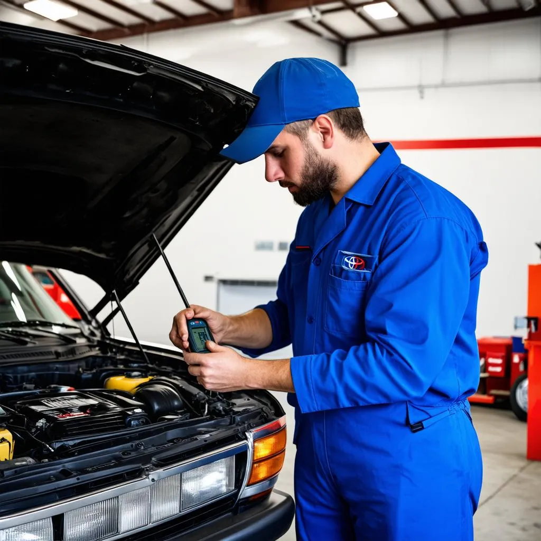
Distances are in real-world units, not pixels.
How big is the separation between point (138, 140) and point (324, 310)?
0.86m

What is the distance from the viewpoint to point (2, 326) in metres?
2.50

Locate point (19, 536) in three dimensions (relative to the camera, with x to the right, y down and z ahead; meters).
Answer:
(-0.52, 0.55, 1.31)

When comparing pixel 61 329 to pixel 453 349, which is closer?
pixel 453 349

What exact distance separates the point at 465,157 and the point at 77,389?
258 inches

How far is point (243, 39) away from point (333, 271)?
8.17m

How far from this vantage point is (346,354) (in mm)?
1395

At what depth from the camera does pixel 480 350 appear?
6082 millimetres

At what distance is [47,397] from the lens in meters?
1.92

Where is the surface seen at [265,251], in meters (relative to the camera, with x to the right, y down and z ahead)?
(-0.07, -0.26, 8.96)

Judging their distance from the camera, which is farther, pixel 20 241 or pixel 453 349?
pixel 20 241

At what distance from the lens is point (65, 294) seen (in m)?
2.93

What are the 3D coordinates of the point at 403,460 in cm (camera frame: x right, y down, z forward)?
(29, 42, 139)

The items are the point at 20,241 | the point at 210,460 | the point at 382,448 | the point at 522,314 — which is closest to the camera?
the point at 382,448

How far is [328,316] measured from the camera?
1.49 metres

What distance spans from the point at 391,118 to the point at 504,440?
4.75 meters

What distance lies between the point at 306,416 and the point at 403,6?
23.9 feet

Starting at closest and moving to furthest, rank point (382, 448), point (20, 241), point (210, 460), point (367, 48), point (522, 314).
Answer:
point (382, 448) → point (210, 460) → point (20, 241) → point (522, 314) → point (367, 48)

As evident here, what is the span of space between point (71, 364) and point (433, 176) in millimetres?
6371

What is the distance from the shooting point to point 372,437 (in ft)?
4.66

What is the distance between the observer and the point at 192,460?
1.62 meters

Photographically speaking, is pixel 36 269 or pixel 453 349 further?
pixel 36 269

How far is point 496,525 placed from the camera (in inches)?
126
